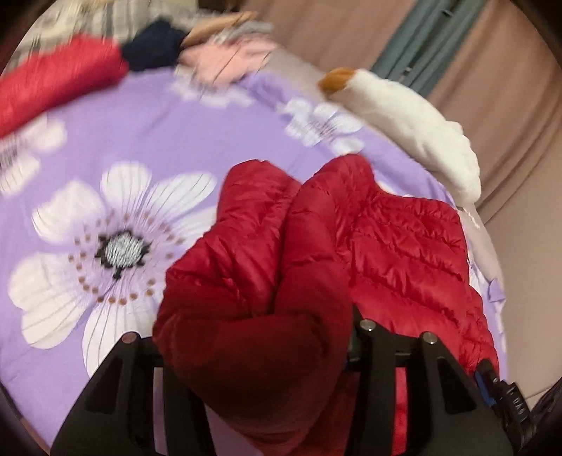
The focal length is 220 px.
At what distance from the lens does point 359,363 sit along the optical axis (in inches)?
2.58

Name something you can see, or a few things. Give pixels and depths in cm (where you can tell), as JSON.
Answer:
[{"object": "navy garment", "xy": [151, 53]}, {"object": "purple flowered bedspread", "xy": [148, 130], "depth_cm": 24.5}, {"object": "white plush toy", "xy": [415, 119], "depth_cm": 44.6}]

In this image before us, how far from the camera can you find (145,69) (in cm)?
38.3

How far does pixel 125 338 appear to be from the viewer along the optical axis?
6.3cm

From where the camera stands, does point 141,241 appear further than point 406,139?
No

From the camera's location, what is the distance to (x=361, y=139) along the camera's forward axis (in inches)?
18.56

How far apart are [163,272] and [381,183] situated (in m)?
0.456

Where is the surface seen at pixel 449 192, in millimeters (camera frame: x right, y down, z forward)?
(475, -107, 470)

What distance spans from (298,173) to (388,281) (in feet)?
0.746

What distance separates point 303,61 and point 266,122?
962 millimetres

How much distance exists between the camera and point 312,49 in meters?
0.963

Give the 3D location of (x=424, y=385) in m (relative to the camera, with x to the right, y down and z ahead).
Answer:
(0.047, 0.051, 0.046)

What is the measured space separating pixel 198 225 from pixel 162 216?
0.037 metres

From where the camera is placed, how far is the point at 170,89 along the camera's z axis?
0.349m

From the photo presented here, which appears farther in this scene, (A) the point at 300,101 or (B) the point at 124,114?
(A) the point at 300,101

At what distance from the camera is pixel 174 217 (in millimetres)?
187

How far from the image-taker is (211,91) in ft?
1.381

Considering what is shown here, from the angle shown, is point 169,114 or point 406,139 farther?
point 406,139
